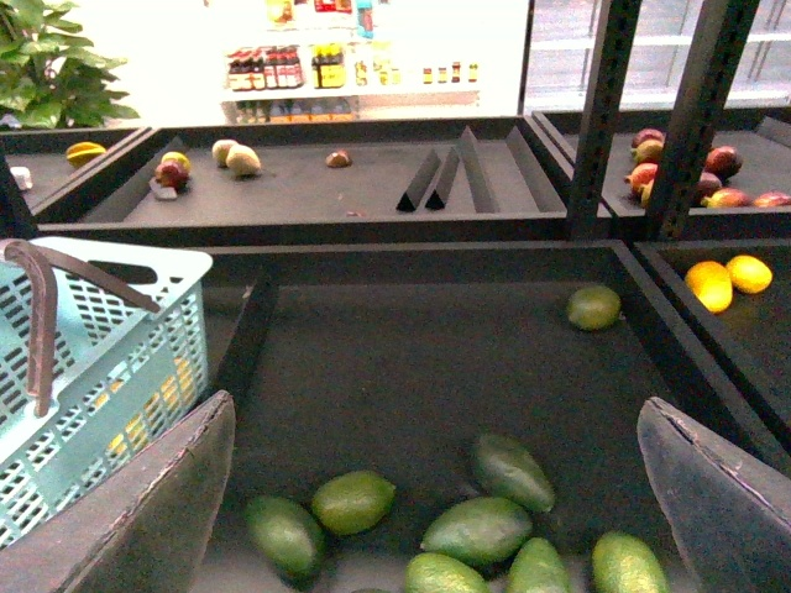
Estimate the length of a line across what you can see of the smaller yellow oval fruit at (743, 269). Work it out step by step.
True size ≈ 7.1 cm
Edge pixels: (732, 258), (764, 289)
Apparent size = √((764 − 732)² + (289 − 258)²) = 45 px
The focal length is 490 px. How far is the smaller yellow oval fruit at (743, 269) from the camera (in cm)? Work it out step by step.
Distance from the camera = focal length × true size ÷ apparent size = 490 × 7.1 ÷ 45 = 77.3 cm
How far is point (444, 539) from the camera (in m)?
0.45
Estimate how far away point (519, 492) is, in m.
0.49
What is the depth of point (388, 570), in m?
0.46
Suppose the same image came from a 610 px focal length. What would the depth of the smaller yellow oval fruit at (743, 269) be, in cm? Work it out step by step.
Distance from the camera = focal length × true size ÷ apparent size = 610 × 7.1 ÷ 45 = 96.2 cm
